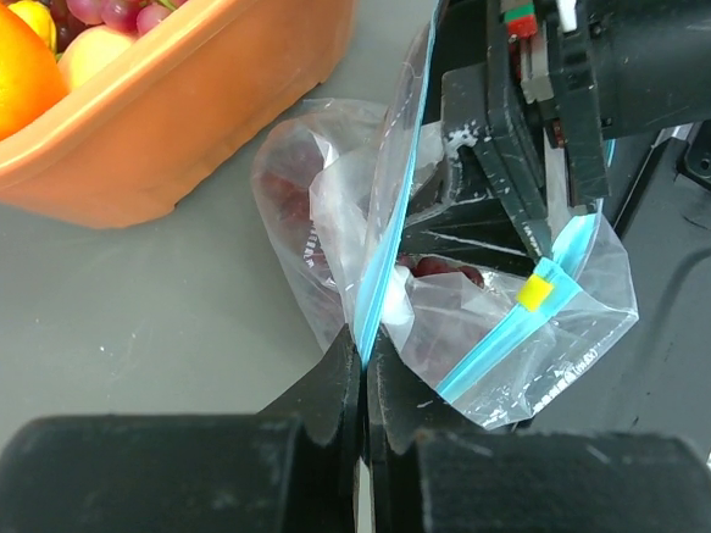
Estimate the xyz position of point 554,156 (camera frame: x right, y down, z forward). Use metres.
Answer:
(0.062, -0.034, 0.148)

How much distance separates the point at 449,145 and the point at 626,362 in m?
0.268

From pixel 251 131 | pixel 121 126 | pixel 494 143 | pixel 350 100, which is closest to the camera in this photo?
pixel 494 143

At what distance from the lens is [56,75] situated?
206 millimetres

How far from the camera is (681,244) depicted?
32.5cm

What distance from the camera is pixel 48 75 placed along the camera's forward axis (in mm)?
199

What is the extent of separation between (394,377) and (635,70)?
0.108 meters

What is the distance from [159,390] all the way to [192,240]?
0.098 m

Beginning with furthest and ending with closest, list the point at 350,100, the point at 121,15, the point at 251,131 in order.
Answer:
the point at 350,100 → the point at 251,131 → the point at 121,15

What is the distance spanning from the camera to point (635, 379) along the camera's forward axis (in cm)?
31.1

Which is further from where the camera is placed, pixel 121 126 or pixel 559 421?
pixel 559 421

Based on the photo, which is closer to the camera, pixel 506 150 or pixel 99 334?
pixel 506 150

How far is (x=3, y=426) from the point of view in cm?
29.1

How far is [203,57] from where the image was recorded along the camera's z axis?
7.08 inches

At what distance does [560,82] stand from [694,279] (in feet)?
0.921

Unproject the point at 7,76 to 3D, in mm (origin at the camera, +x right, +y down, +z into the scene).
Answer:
(-132, -72, 182)

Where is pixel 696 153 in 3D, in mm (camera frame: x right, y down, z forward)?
(239, -79, 328)

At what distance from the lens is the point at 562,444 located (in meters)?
0.033

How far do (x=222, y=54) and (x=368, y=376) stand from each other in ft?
0.483

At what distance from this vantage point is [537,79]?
0.115 m

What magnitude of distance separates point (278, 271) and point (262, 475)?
0.284 meters

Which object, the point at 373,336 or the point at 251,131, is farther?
the point at 251,131

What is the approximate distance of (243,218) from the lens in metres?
0.316
